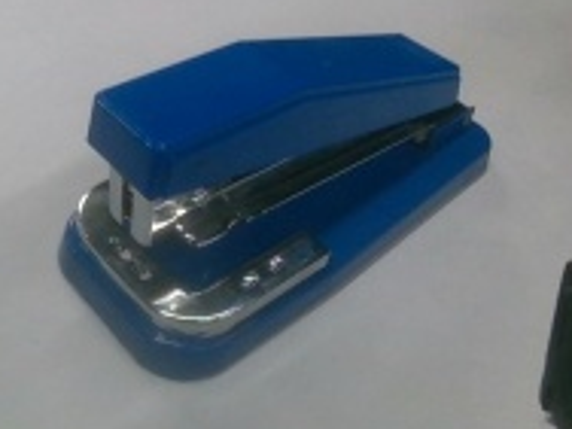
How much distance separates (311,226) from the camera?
174 millimetres

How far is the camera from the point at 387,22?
11.18 inches

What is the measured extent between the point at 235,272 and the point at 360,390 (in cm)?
4.1

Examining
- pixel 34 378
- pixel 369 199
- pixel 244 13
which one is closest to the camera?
pixel 34 378

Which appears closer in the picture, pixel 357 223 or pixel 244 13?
pixel 357 223

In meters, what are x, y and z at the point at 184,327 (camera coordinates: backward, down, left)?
(-0.146, 0.025, 0.023)

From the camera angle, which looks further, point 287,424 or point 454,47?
point 454,47

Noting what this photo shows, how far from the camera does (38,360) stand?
14.6 centimetres

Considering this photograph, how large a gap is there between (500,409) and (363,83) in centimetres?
8.3

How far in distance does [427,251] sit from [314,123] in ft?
0.200

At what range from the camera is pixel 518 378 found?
17.1 centimetres

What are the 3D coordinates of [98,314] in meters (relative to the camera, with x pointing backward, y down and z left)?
(-0.156, 0.025, 0.046)

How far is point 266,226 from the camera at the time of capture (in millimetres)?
165

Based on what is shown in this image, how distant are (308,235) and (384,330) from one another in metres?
0.031

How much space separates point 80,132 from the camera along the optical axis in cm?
20.4

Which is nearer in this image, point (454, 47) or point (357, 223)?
point (357, 223)

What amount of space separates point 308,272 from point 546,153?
11.2 cm

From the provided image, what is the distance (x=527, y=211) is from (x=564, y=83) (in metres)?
0.080

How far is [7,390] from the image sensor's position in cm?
13.9

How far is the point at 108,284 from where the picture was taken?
0.153 m

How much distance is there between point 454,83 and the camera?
0.200 metres

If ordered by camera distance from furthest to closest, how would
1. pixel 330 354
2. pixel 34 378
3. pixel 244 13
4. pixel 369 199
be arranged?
pixel 244 13 > pixel 369 199 > pixel 330 354 > pixel 34 378

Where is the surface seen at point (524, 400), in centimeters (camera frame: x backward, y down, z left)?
(-16.6, 4.4, -5.6)
